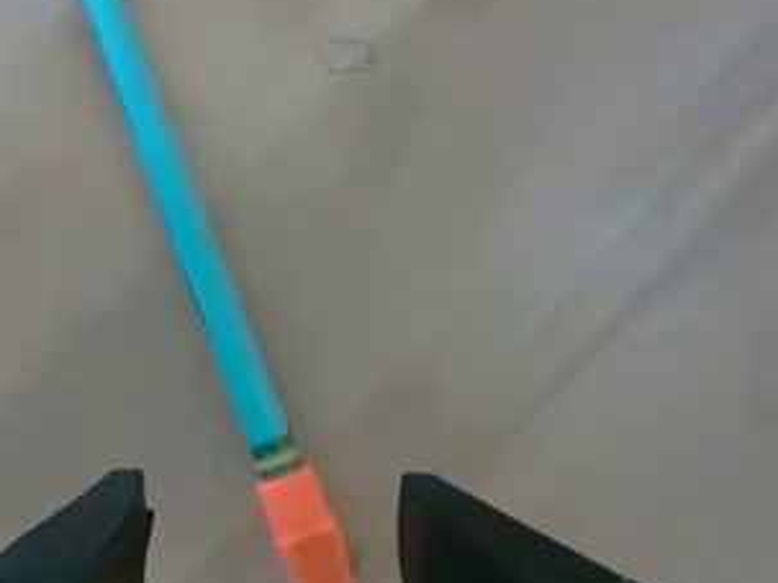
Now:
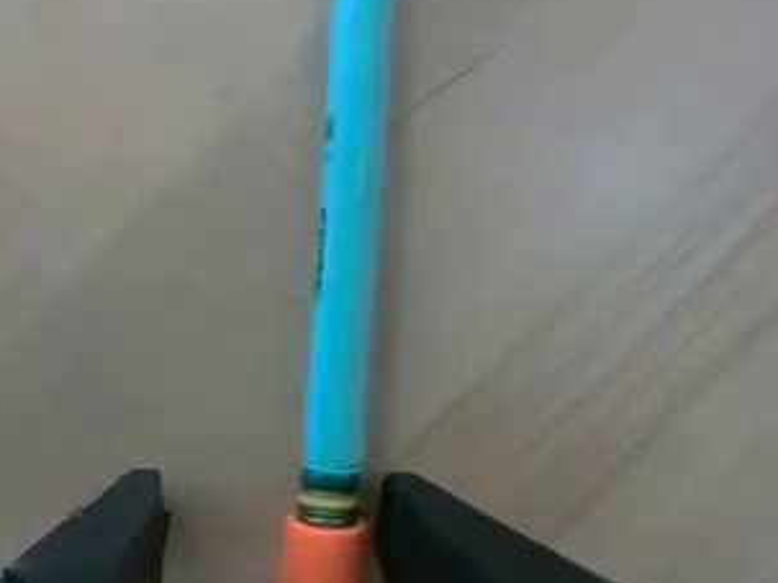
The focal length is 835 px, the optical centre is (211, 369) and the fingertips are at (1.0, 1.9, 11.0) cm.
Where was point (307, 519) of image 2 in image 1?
[278, 476]
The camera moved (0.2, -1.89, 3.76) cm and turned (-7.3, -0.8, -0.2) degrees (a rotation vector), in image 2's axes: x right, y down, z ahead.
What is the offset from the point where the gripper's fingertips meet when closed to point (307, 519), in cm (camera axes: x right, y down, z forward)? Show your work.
Match in image 1: (278, 476)
Lens distortion: small
Corrected for the turn = (278, 476) rotated by (7.3, 0.8, 0.2) degrees = (289, 369)
Disparity in y = 369 - 519 = -150 px
Pixels from centre = 369 - 369 = 0 px
Depth = (focal length · move down - pixels from centre · move ahead) / disparity = (835 · (-1.89) - 0 · 3.76) / (-150) = (-1578.15 - 0) / (-150) = -1578.15 / (-150) = 10.5 cm
Right of the camera = (x - centre x) · depth / focal length = (307 - 211) · 10.5 / 835 = 1.2 cm
Down from the camera = (y - centre y) · depth / focal length = (519 - 369) · 10.5 / 835 = 1.9 cm
Offset = (right, down, depth) - fingertips = (1.2, 1.9, 10.5) - (1.0, 1.9, 11.0) = (0.2, 0.0, -0.5) cm
Would closing now pinch that exact spot? yes
